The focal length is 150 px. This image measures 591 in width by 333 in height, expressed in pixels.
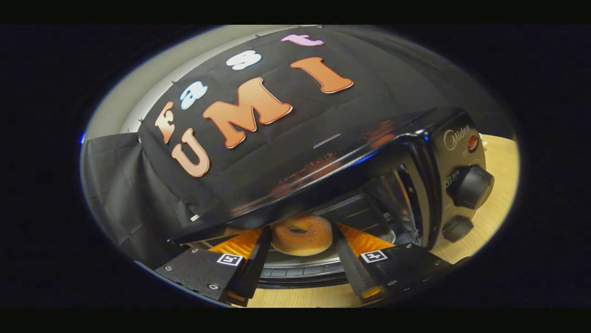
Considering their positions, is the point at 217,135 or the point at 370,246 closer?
the point at 370,246

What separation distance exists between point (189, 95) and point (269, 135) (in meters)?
0.548

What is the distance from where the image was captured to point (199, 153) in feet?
2.025

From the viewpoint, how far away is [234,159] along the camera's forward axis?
2.077 feet

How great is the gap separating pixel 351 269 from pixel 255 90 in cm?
68.2

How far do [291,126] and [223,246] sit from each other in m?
0.559

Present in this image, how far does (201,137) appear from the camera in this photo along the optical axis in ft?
1.961

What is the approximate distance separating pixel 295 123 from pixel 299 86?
0.185 m

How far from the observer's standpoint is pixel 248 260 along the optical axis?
76mm

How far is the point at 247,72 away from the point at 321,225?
706mm

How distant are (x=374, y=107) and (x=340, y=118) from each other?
0.173 metres

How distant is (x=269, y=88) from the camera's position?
520 mm

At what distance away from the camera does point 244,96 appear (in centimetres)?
53.7

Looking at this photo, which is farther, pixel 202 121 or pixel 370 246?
pixel 202 121

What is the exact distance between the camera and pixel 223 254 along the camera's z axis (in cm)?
7.1

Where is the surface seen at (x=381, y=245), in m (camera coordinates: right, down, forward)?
(0.061, 0.065, 0.084)

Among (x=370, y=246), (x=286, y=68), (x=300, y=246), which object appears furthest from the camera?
(x=286, y=68)

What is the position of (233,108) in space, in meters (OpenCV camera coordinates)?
(-0.293, -0.307, 0.557)

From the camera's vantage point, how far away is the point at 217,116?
1.862 ft

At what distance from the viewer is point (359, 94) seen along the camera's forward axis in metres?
0.514

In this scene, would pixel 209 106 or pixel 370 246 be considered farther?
pixel 209 106

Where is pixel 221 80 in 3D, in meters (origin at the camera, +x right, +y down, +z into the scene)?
(-0.371, -0.482, 0.501)

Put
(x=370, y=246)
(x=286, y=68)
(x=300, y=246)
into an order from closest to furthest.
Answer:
(x=370, y=246)
(x=300, y=246)
(x=286, y=68)
